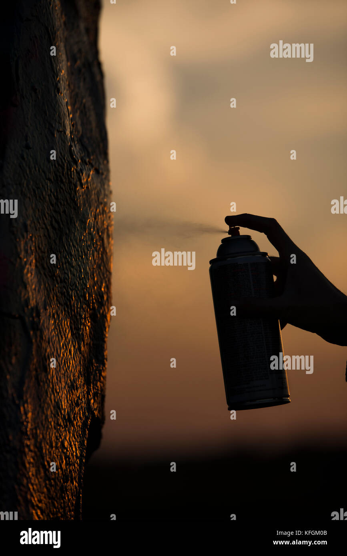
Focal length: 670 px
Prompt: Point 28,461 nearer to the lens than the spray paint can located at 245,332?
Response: Yes

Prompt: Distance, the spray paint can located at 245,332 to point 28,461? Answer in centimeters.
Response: Approximately 25.5 cm

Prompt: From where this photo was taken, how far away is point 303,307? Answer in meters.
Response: Approximately 0.709 m

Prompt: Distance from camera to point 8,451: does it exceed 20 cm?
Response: Yes

